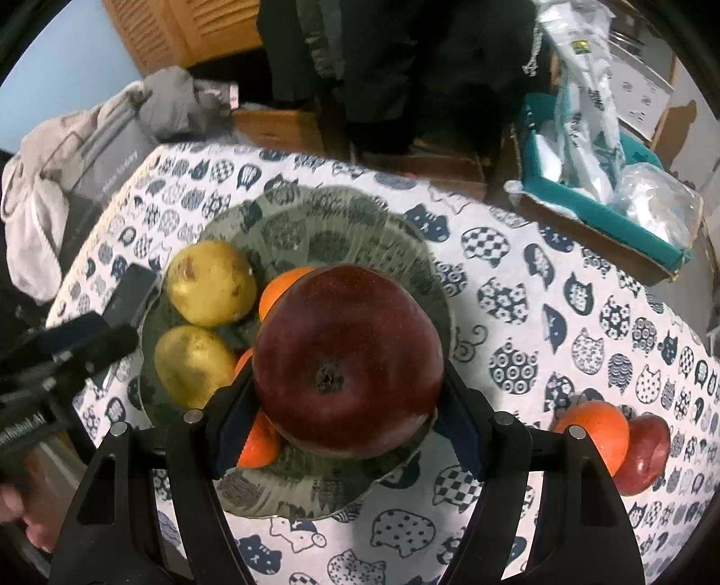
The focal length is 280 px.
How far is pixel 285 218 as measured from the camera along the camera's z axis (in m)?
0.260

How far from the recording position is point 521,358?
15.8 cm

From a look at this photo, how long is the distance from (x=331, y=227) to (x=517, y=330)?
0.578 ft

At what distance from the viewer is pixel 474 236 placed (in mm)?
207

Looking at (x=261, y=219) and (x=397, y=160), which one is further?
(x=397, y=160)

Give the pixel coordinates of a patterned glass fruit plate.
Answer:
[360,216]

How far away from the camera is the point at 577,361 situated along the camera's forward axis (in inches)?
6.33

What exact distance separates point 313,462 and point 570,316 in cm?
22.9

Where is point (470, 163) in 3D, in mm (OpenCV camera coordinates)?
(279, -291, 540)

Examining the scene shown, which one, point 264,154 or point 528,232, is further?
point 264,154

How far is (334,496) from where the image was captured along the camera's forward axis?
0.124m

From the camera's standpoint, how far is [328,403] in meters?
0.073

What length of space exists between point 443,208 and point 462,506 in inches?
9.10

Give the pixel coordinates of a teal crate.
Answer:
(598, 211)

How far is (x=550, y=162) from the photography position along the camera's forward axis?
0.998 feet

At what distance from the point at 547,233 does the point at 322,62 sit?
0.436 meters

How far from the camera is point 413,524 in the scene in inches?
4.97

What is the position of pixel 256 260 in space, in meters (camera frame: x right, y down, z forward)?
(-0.088, -0.029, 0.256)

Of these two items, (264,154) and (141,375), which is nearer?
(141,375)
